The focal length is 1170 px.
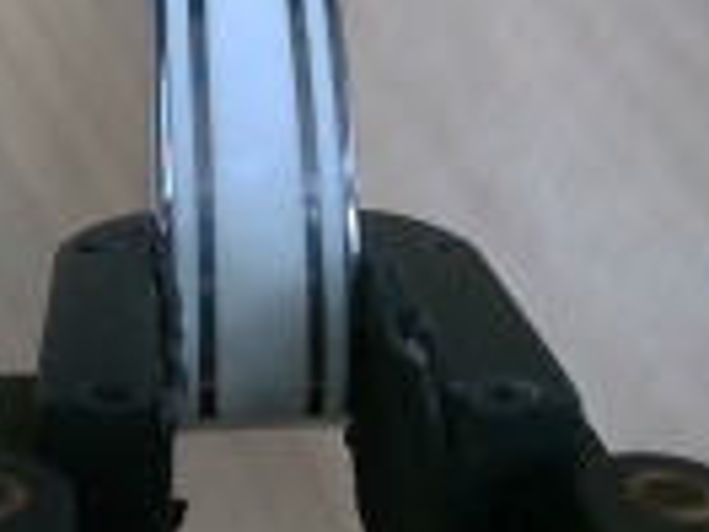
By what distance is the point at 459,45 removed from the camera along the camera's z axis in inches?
6.09

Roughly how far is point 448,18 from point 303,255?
65 millimetres

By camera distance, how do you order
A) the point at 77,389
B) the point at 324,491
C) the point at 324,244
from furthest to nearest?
1. the point at 324,491
2. the point at 324,244
3. the point at 77,389

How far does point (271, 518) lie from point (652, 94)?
7.6 centimetres

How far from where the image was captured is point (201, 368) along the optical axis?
99mm

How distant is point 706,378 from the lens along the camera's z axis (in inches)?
6.62

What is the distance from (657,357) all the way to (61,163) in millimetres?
84

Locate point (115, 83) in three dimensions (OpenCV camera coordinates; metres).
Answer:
(-0.032, -0.024, 0.152)

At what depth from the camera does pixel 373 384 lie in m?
0.10

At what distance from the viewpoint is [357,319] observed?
99mm

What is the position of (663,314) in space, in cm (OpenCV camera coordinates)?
(4.0, 0.6, 16.5)

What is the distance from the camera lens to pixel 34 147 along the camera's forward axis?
151mm

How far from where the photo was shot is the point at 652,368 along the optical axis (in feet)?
0.55

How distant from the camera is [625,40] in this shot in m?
0.16

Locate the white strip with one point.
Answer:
(249, 13)

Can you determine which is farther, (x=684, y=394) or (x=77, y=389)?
(x=684, y=394)

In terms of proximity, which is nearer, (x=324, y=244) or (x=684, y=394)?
(x=324, y=244)
